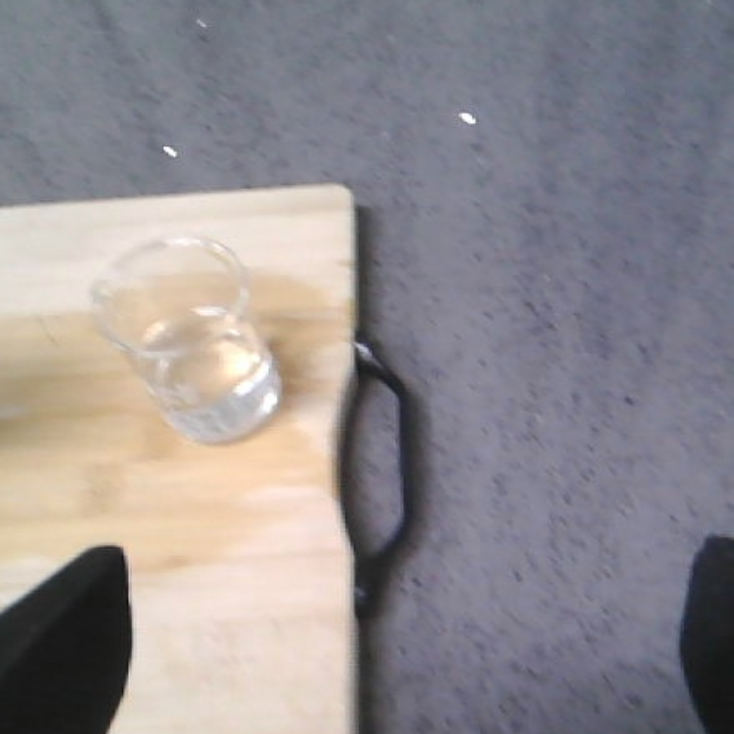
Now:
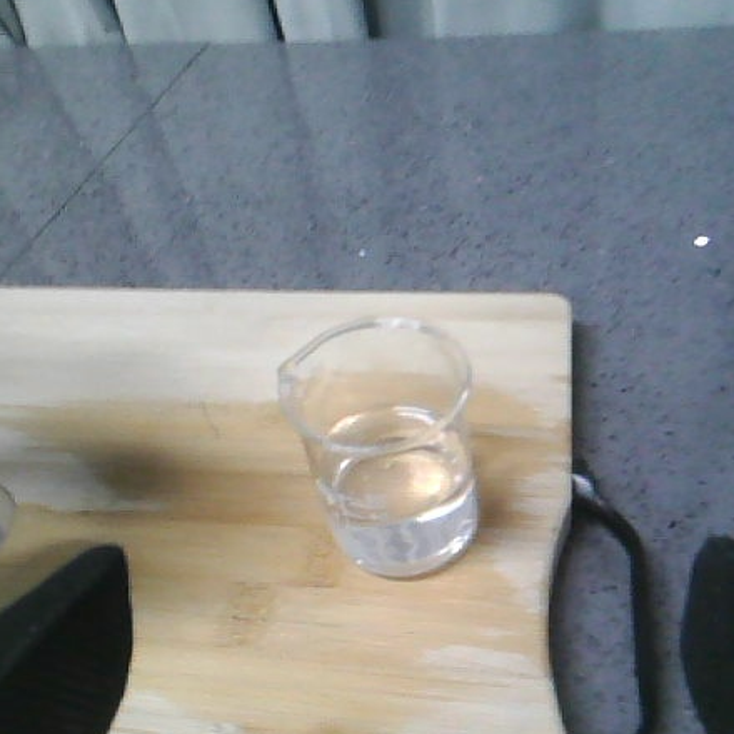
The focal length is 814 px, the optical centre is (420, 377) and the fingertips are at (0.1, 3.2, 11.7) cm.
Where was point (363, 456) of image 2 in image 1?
[172, 354]
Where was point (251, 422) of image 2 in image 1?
[85, 329]
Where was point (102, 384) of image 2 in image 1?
out of view
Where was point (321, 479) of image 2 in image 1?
[142, 377]
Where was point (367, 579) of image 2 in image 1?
[195, 448]
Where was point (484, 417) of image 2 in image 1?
[281, 303]
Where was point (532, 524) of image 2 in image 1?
[322, 388]
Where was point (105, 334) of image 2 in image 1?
out of view
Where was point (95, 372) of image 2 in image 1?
out of view
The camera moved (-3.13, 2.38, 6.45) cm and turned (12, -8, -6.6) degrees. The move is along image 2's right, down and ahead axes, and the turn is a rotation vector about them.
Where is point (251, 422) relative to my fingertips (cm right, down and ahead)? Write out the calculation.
In image 1: (85, 329)
Lens distortion: small
Without the rotation = (85, 329) rotated by (-12, 8, 6.6) degrees = (208, 468)
Parallax in y = 468 - 422 = 46 px
Pixels from centre = 468 - 377 = 91 px
Depth = (focal length * move down - pixels from centre * move ahead) / parallax = (814 * 2.38 - 91 * 6.45) / 46 = (1937.32 - 586.95) / 46 = 1350.37 / 46 = 29.4 cm
Right of the camera = (x - centre x) * depth / focal length = (251 - 420) * 29.4 / 814 = -6.1 cm
Down from the camera = (y - centre y) * depth / focal length = (422 - 377) * 29.4 / 814 = 1.6 cm
Offset = (right, down, depth) - fingertips = (-6.1, 1.6, 29.4) - (0.1, 3.2, 11.7) = (-6.2, -1.6, 17.7) cm
Between the fingers? no
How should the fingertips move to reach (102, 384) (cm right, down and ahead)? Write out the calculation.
In image 1: out of view, so can't triangulate
Depth: about 30.5 cm
Right of the camera = (x - centre x) * depth / focal length = (102 - 420) * 30.5 / 814 = -11.9 cm
Down from the camera = (y - centre y) * depth / focal length = (384 - 377) * 30.5 / 814 = 0.3 cm
Offset = (right, down, depth) - fingertips = (-11.9, 0.3, 30.5) - (0.1, 3.2, 11.7) = (-12.0, -2.9, 18.8) cm
Between the fingers? no
